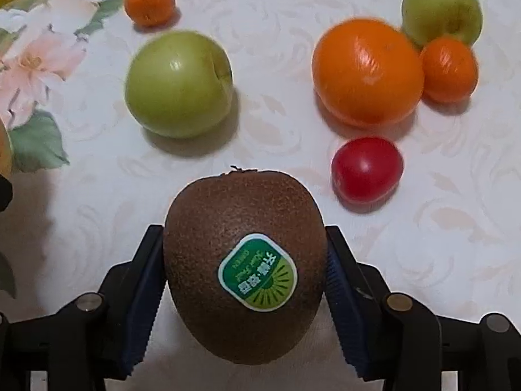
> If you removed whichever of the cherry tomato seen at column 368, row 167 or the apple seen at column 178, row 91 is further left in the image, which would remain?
the cherry tomato
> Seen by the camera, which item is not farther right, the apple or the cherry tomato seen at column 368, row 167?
the apple
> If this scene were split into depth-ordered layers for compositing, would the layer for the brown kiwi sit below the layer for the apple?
no
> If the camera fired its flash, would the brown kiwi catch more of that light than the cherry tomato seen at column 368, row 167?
yes
